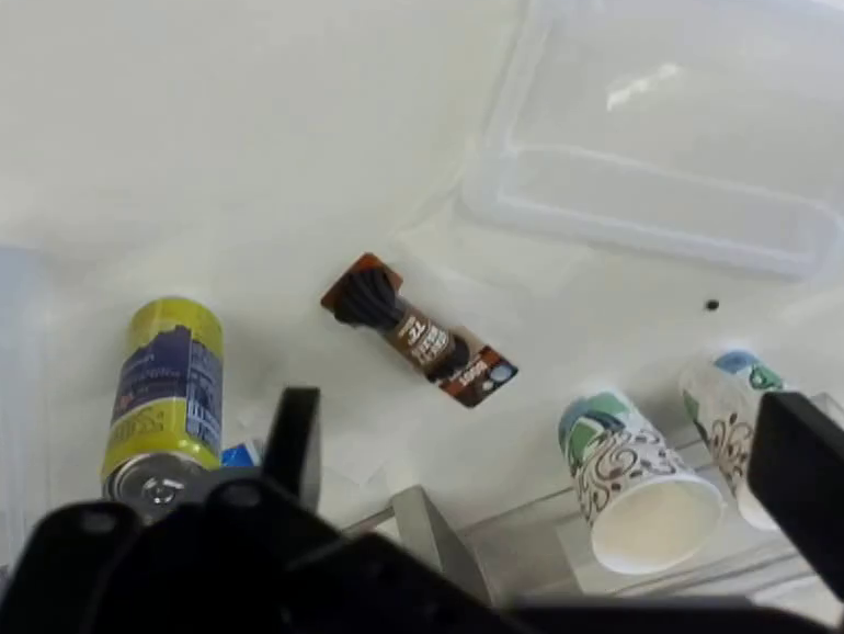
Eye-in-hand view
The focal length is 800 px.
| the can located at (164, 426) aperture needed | 2.1 inches |
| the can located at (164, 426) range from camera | 15.2 inches |
